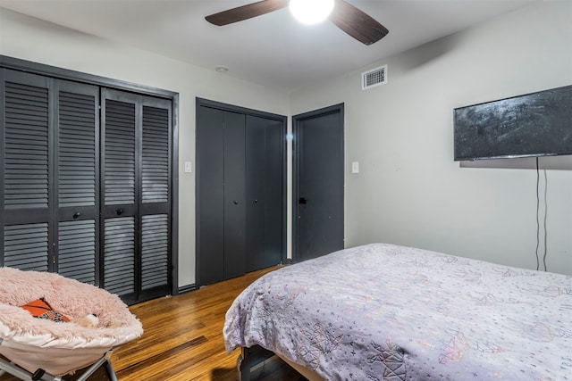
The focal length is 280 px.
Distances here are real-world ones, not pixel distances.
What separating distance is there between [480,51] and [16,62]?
136 inches

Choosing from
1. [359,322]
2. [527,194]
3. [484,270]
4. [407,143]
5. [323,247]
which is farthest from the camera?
[323,247]

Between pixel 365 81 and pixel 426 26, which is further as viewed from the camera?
pixel 365 81

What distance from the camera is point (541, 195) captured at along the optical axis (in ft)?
6.14

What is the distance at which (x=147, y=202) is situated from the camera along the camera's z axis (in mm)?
2627

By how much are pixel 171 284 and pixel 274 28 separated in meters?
2.55

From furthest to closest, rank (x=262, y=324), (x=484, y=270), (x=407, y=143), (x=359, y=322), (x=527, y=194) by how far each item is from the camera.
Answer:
1. (x=407, y=143)
2. (x=527, y=194)
3. (x=484, y=270)
4. (x=262, y=324)
5. (x=359, y=322)

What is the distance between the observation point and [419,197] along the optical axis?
2500mm

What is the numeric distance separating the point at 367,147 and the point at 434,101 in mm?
738

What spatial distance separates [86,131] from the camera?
2305 mm

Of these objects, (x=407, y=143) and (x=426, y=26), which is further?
(x=407, y=143)

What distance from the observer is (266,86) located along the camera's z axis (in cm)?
354

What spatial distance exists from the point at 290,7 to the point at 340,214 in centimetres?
223

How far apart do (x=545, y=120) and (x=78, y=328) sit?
111 inches

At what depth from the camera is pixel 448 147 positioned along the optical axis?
2311 millimetres

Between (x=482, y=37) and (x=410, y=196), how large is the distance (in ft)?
4.47

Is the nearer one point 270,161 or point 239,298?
point 239,298

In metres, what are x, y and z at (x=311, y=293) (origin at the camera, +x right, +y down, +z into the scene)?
(0.11, 0.46, 1.23)

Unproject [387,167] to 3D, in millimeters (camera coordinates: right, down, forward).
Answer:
(1006, -230, 2730)

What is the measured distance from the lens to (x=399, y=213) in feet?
8.66

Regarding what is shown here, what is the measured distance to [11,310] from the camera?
1.08 meters

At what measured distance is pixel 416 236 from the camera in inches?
99.1

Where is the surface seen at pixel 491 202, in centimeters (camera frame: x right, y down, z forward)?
(156, 9, 209)
